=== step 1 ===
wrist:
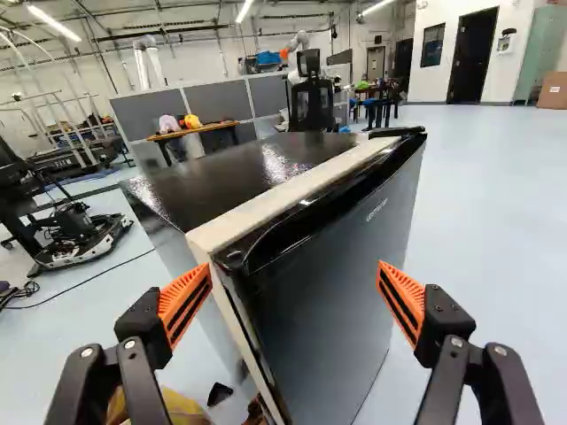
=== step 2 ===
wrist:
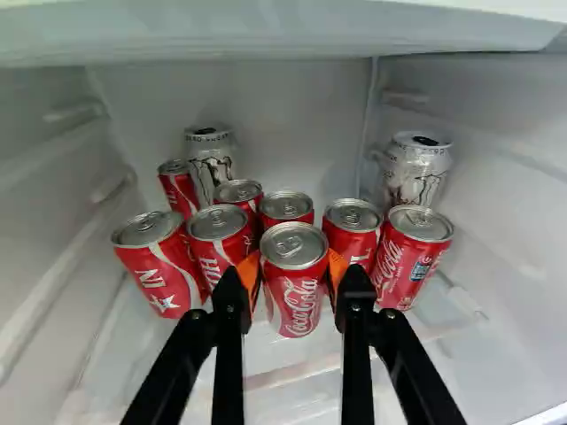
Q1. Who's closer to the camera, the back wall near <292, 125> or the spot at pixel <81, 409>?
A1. The spot at pixel <81, 409>.

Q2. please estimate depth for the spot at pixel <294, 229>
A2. 172mm.

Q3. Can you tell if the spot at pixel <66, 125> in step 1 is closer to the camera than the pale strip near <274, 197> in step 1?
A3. No.

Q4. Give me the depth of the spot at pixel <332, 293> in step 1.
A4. 266mm.

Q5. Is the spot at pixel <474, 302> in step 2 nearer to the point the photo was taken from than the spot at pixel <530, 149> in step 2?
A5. No.

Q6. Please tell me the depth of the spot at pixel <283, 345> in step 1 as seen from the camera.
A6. 215mm.

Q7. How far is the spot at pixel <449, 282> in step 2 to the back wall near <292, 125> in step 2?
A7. 302mm.

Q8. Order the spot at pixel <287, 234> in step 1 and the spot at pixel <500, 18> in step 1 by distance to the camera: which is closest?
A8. The spot at pixel <287, 234> in step 1.

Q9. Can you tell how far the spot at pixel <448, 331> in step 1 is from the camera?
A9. 110mm.

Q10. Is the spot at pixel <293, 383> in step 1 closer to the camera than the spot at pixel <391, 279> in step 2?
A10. No.

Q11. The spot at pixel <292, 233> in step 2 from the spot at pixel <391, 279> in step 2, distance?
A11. 110mm.

